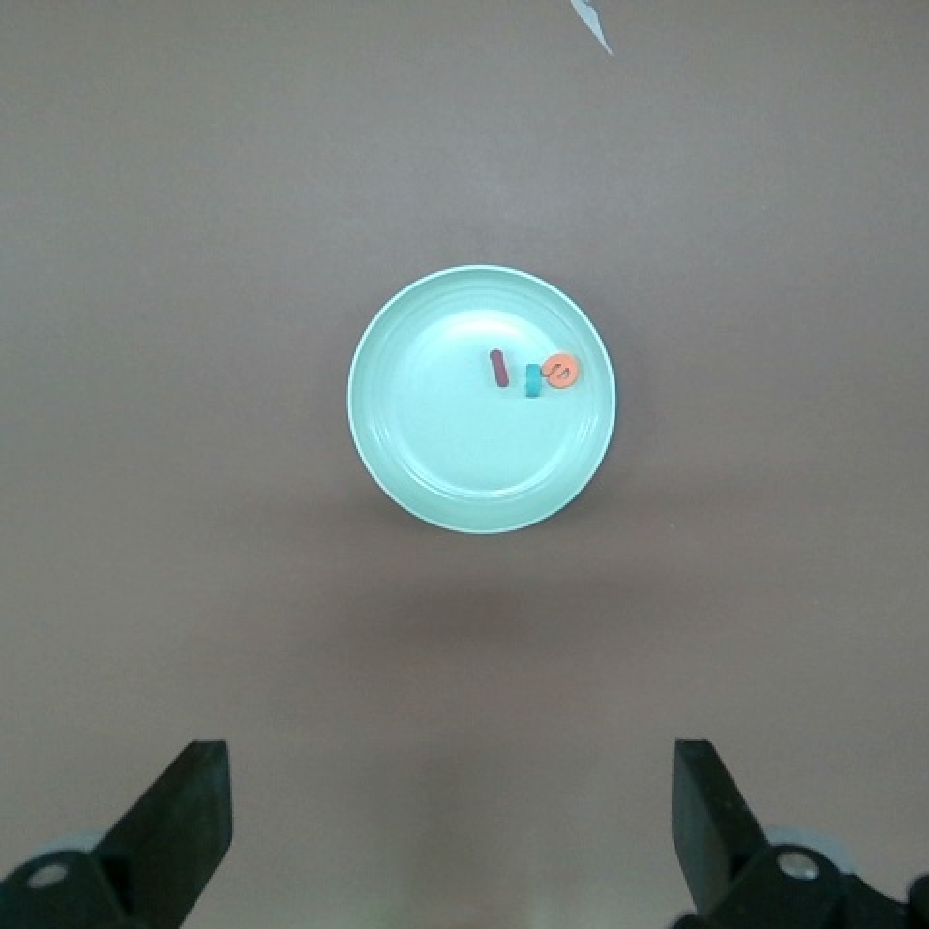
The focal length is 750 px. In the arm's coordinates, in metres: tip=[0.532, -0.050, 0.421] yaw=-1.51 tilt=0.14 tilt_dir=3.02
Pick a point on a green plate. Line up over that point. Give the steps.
Green plate: at (477, 455)
Where the gripper would land: (501, 433)
Gap right in the picture ≈ -0.019 m
Gap up in the picture ≈ -0.017 m
Picture right, in the arm's axes = (cos(yaw), sin(yaw)) = (cos(-1.51), sin(-1.51)) = (0.061, -0.998)
Picture up, in the arm's axes = (-sin(yaw), cos(yaw)) = (0.998, 0.061)
Move = gap right × picture right + gap up × picture up = -0.019 × (0.061, -0.998) + (-0.017) × (0.998, 0.061) = (-0.018, 0.018) m
Target = tip + move = (0.532, -0.050) + (-0.018, 0.018) = (0.514, -0.032) m
Length of the move = √((-0.018)² + 0.018²) = 0.025 m
Already lined up (within 0.02 m)? 0.025 ≥ 0.02, so no
